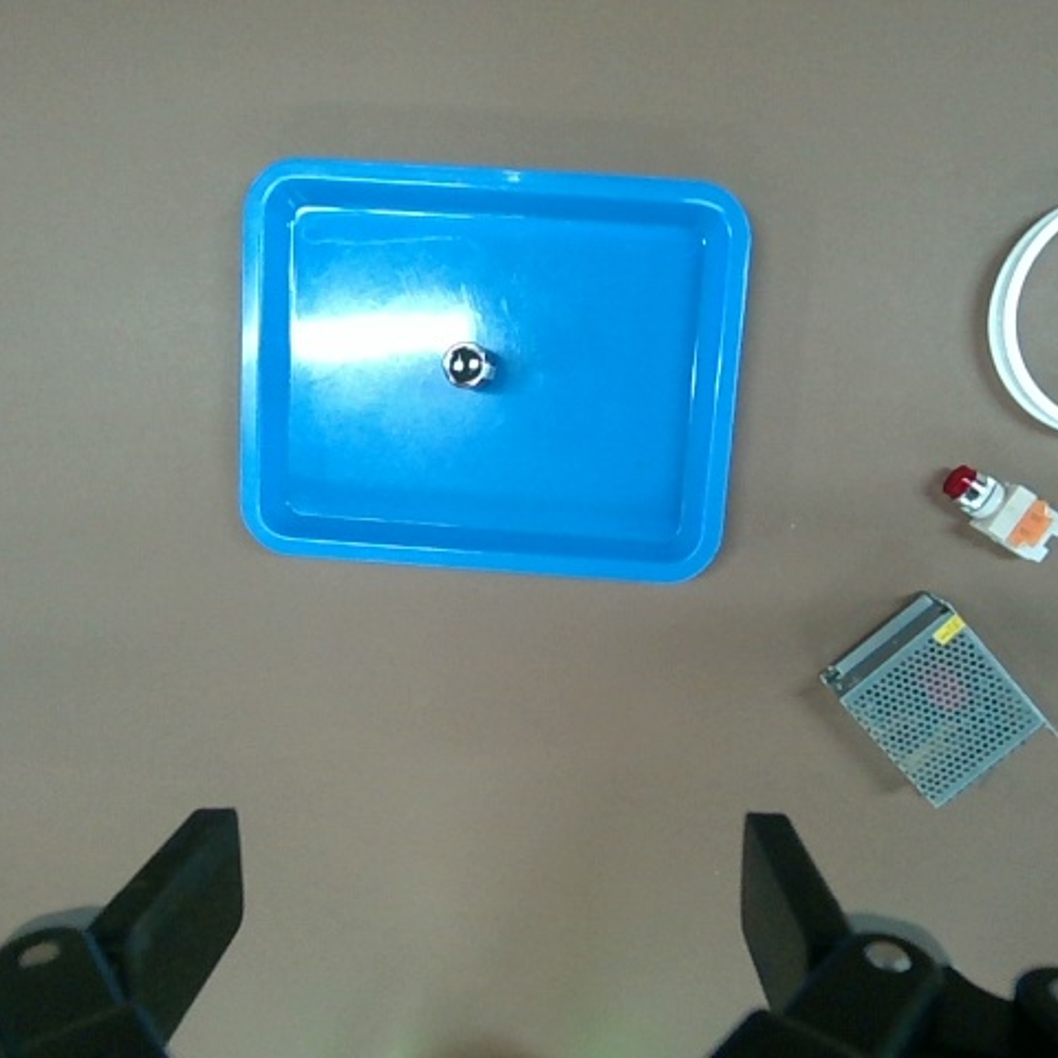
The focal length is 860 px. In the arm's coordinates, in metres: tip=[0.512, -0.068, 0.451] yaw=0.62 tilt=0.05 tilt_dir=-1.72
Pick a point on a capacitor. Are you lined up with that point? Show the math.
Capacitor: at (468, 366)
Going straight down, the gripper lands at: (551, 551)
Offset right in the picture: about -0.050 m
Offset up in the picture: about 0.126 m
Picture right, in the arm's axes = (cos(yaw), sin(yaw)) = (cos(0.62), sin(0.62)) = (0.814, 0.581)
Picture up, in the arm's axes = (-sin(yaw), cos(yaw)) = (-0.581, 0.814)
Move = offset right * picture right + offset up * picture up = -0.050 * (0.814, 0.581) + 0.126 * (-0.581, 0.814) = (-0.114, 0.074) m
Target = tip + move = (0.512, -0.068) + (-0.114, 0.074) = (0.398, 0.006) m
Length of the move = sqrt((-0.114)^2 + 0.074^2) = 0.136 m
Lined up (within 0.02 m)? 0.136 >= 0.02, so no
